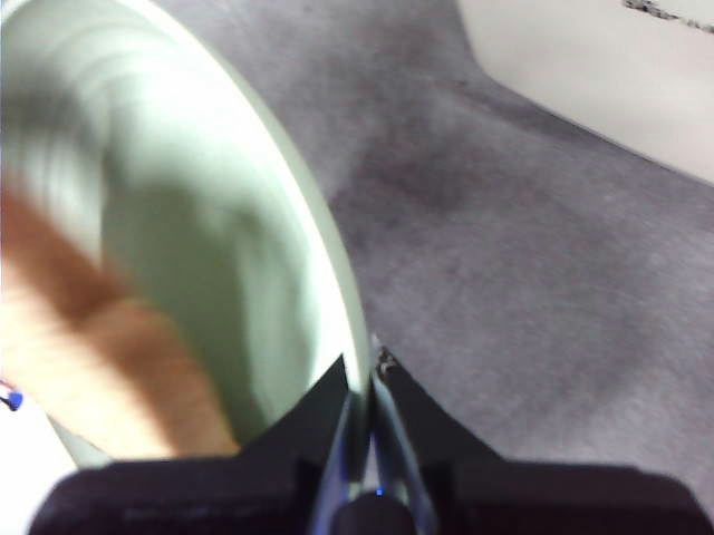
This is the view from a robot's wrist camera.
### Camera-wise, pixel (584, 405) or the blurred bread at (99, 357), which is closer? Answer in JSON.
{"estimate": "blurred bread at (99, 357)"}

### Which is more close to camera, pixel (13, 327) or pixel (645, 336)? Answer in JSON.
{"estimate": "pixel (13, 327)"}

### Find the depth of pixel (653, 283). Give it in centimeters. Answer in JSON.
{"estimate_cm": 24.8}

